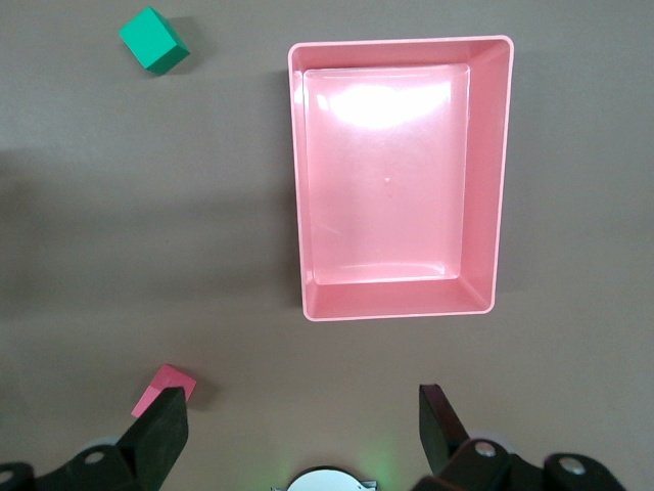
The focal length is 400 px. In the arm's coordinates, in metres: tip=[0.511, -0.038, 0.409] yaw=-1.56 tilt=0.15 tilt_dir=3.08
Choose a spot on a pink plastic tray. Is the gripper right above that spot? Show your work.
Pink plastic tray: at (401, 122)
Going straight down, the gripper lands at: (321, 213)
Error right in the image ≈ 0.107 m
Error up in the image ≈ 0.124 m
Image right, in the arm's axes = (cos(yaw), sin(yaw)) = (cos(-1.56), sin(-1.56)) = (0.011, -1.000)
Image up, in the arm's axes = (-sin(yaw), cos(yaw)) = (1.000, 0.011)
Move = error right * image right + error up * image up = 0.107 * (0.011, -1.000) + 0.124 * (1.000, 0.011) = (0.125, -0.106) m
Target = tip + move = (0.511, -0.038) + (0.125, -0.106) = (0.636, -0.144) m
Distance to move = sqrt(0.125^2 + (-0.106)^2) = 0.164 m
Lined up (within 0.02 m)? 0.164 >= 0.02, so no
